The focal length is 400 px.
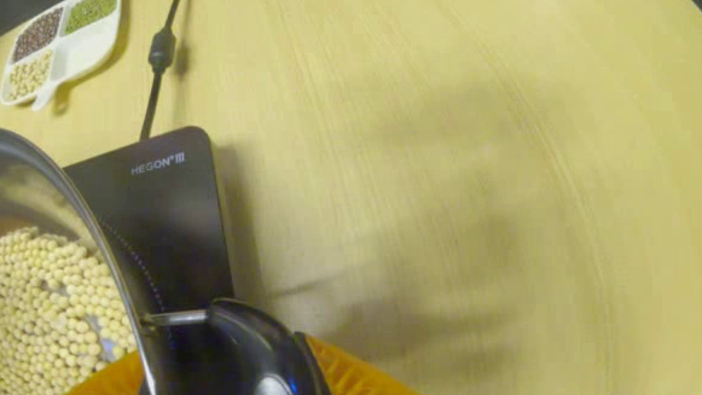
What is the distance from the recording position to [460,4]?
28.3 centimetres

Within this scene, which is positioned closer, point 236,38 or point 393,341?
point 393,341

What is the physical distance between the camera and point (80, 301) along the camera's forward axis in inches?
6.44

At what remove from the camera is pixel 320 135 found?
25.0 cm

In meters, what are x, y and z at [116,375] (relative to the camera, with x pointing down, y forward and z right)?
(0.069, 0.099, -0.072)

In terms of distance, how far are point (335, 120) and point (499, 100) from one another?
4.65 inches

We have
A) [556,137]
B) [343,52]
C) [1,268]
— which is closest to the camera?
[1,268]

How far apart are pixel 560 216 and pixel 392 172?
4.55 inches

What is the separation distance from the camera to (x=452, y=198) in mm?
232

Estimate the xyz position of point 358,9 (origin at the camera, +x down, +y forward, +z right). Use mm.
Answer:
(-172, 286, 17)

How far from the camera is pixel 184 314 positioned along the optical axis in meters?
0.11

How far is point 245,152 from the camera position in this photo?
0.817ft

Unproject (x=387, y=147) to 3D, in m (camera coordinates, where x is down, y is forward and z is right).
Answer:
(-0.035, 0.244, 0.024)

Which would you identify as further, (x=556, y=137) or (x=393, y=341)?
(x=556, y=137)

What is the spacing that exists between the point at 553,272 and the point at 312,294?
0.489ft

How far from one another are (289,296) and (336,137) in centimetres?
11.6

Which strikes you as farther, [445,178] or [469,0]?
[469,0]

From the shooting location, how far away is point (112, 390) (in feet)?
0.29

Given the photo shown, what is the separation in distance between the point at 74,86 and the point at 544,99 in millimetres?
397

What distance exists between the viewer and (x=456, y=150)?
242 millimetres

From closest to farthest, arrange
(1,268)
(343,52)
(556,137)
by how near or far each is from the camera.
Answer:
(1,268) → (556,137) → (343,52)

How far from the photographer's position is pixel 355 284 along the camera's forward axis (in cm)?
21.8

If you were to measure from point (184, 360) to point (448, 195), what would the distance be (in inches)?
6.96
